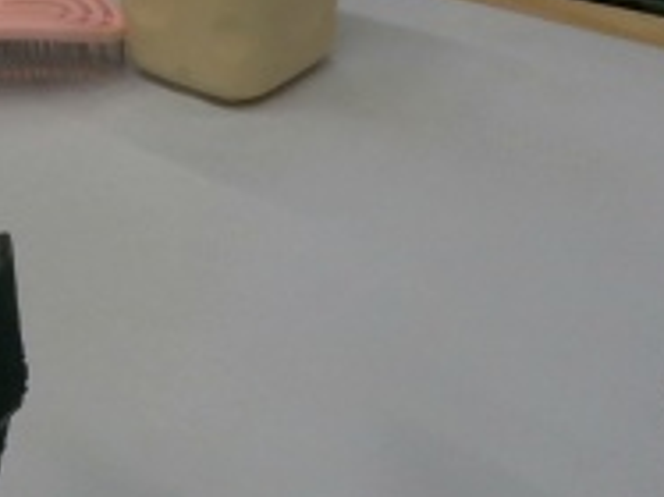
Depth to point (253, 410), please.
A. 213 mm
B. 304 mm
A.
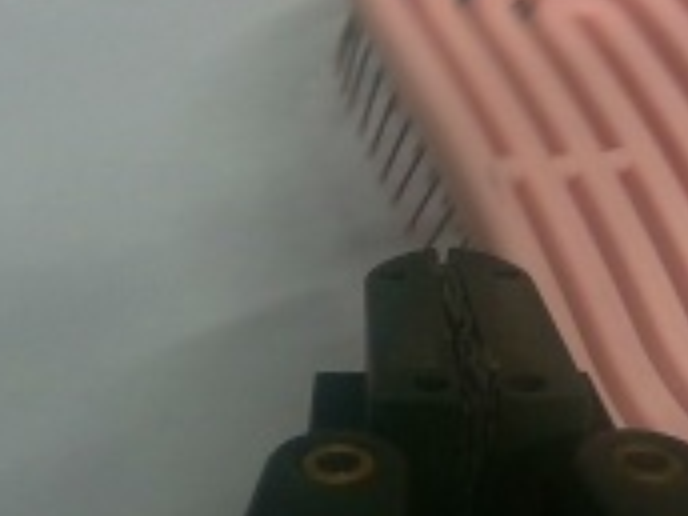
Depth to point (106, 126), please.
A. 164 mm
B. 279 mm
A.
